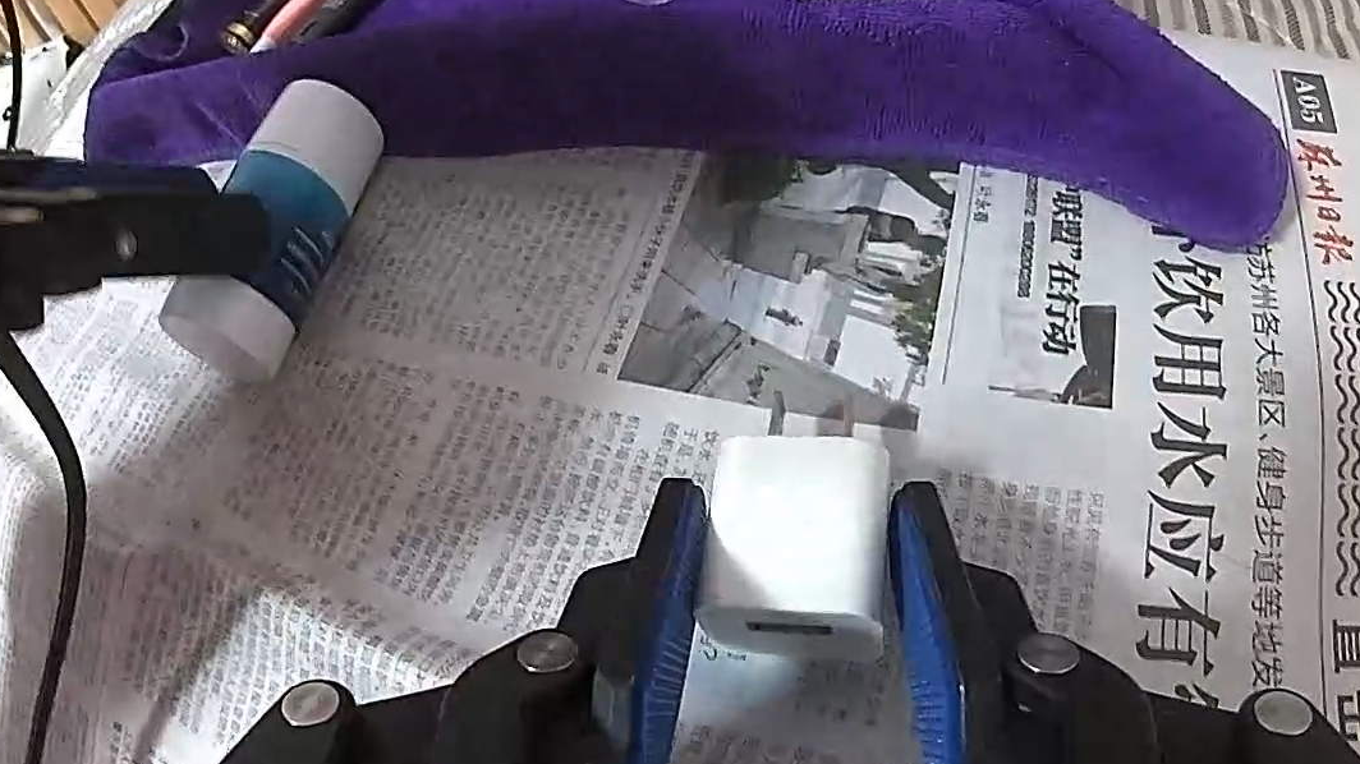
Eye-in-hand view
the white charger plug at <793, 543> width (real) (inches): 1.0
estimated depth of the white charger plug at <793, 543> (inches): 4.1
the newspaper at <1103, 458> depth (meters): 0.133
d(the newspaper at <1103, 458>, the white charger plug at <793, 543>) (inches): 2.5
